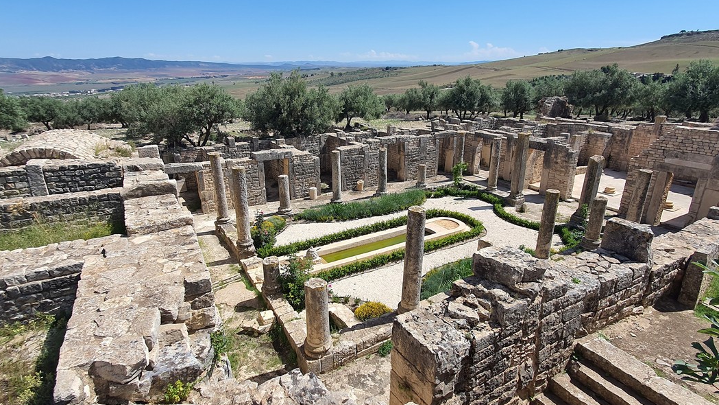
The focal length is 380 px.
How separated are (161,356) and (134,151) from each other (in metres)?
13.0

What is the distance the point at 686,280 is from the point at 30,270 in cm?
1150

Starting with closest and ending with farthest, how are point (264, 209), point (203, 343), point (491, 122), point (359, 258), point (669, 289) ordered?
1. point (203, 343)
2. point (669, 289)
3. point (359, 258)
4. point (264, 209)
5. point (491, 122)

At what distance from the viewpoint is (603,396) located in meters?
5.68

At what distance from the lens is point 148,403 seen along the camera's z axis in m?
3.81

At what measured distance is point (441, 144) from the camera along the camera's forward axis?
2624 cm

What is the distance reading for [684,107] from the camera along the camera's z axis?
30.8 m

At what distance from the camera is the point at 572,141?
78.6 ft

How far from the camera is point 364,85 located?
39.6 m

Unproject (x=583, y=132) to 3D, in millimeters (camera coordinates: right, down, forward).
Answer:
(14892, -4619, 25370)

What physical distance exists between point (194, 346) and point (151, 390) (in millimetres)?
832

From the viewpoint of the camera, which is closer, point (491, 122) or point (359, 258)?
point (359, 258)

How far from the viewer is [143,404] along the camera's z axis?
12.3ft

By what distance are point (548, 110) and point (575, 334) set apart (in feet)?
123

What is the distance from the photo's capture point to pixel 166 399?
3881 mm

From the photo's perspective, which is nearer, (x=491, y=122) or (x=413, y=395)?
(x=413, y=395)

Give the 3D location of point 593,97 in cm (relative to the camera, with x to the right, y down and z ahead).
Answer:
(2547, -1143, 4156)

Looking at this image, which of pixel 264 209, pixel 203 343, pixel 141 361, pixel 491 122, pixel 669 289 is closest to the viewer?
pixel 141 361

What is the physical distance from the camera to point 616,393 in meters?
5.50

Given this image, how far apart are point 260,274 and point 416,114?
165 feet

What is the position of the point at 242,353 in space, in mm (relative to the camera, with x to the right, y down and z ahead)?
(-2713, 3520, 8845)

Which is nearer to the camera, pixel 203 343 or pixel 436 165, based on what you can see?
pixel 203 343

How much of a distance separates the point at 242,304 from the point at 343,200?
35.4 ft
